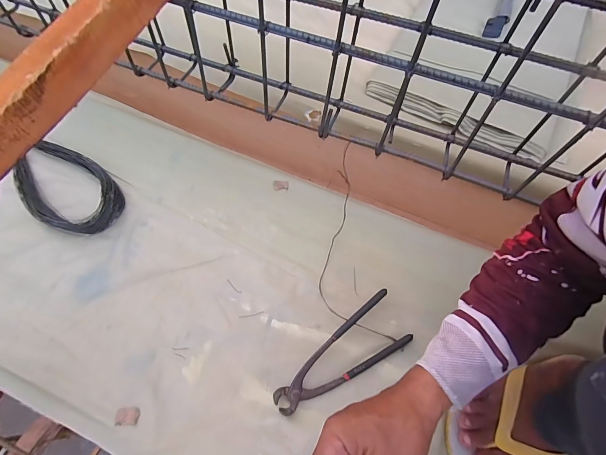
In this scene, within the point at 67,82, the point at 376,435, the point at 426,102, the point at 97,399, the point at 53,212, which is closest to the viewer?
the point at 376,435

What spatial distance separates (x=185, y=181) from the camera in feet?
1.991

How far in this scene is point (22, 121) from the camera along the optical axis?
0.355 m

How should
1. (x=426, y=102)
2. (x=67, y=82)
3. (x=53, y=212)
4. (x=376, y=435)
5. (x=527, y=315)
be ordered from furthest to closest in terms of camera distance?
(x=426, y=102) > (x=53, y=212) > (x=67, y=82) > (x=527, y=315) > (x=376, y=435)

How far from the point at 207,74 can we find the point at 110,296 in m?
0.506

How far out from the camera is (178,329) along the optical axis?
485mm

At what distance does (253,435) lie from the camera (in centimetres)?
42.1

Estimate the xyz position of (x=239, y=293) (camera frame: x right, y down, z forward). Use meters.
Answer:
(-0.101, 0.105, 0.518)

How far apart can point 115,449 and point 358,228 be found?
469mm

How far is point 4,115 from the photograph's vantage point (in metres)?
0.338

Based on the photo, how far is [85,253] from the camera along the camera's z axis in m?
0.534

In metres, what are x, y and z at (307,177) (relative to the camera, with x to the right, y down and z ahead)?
(0.013, -0.140, 0.906)

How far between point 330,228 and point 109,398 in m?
0.406

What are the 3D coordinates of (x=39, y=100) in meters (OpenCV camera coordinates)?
(-0.296, -0.142, 0.364)

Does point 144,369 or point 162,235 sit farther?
point 162,235

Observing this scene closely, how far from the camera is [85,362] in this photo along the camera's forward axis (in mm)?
453

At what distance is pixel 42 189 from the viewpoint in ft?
1.958

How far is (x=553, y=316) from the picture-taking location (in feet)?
0.992

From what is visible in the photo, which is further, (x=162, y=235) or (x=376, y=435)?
(x=162, y=235)

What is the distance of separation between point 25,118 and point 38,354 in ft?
1.060

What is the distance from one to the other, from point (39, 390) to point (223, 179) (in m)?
0.416

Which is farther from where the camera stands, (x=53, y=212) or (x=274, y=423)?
(x=53, y=212)

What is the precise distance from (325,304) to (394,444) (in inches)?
10.22
